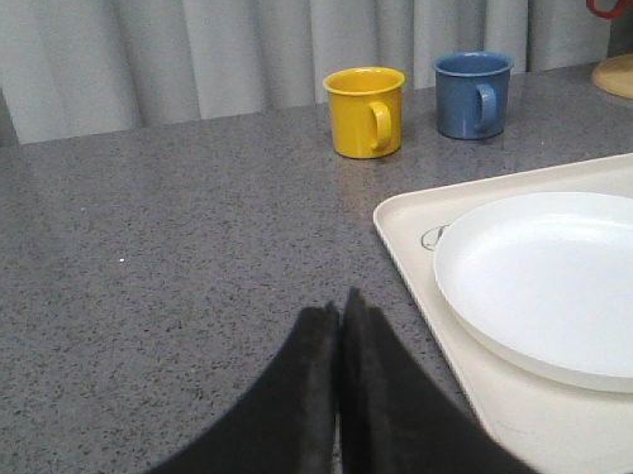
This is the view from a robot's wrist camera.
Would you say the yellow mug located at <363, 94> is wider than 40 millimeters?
Yes
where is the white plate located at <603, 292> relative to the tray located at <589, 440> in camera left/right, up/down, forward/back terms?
45 millimeters right / 58 millimeters up / 93 millimeters forward
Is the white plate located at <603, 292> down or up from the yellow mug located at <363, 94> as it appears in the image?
Down
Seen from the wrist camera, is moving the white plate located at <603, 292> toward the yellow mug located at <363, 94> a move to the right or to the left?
Left
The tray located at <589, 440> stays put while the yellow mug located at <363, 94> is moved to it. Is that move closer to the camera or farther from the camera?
Closer
